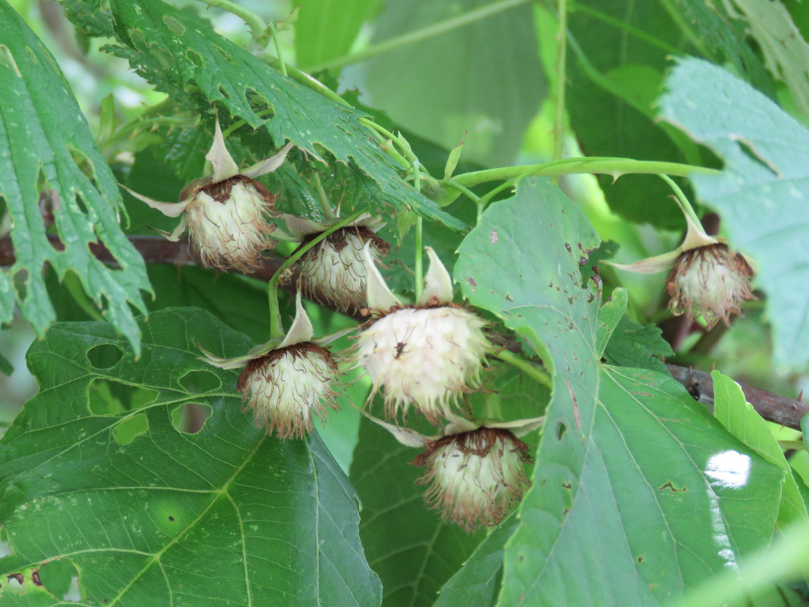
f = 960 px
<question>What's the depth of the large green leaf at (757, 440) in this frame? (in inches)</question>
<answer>4.7 in</answer>
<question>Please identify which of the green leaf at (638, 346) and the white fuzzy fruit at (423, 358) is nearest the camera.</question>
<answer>the white fuzzy fruit</answer>
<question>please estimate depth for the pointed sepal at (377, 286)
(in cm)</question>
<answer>10.6 cm</answer>
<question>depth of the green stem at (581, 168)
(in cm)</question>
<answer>11.7 cm</answer>
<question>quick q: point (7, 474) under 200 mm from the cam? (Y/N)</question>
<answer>Y</answer>
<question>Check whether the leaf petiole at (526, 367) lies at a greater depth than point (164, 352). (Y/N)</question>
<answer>N</answer>
